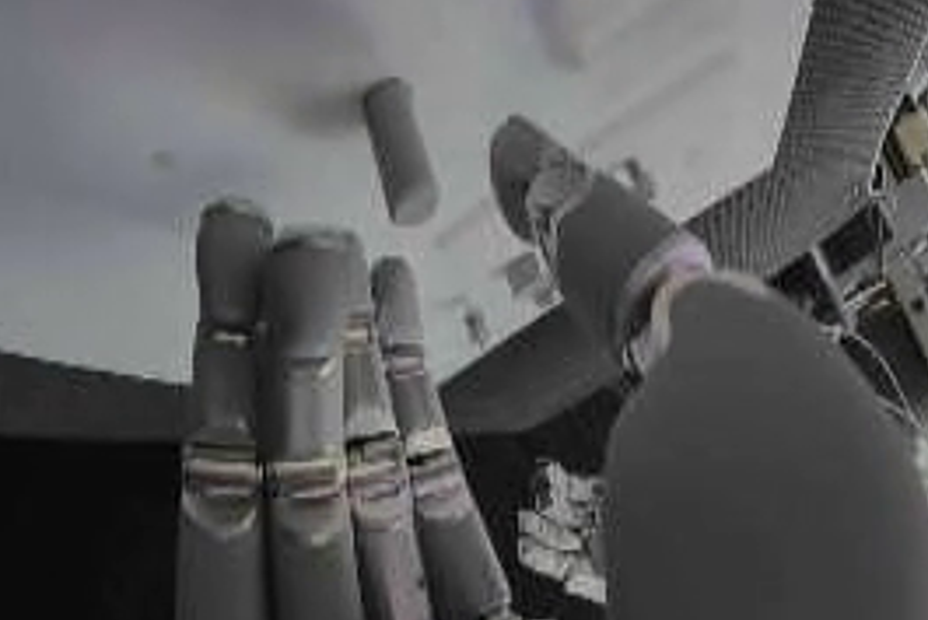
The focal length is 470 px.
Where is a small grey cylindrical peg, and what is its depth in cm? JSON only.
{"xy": [404, 166], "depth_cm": 12.9}
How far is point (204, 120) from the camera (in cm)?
12.8
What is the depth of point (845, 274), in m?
1.05
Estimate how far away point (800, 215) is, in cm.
49.0
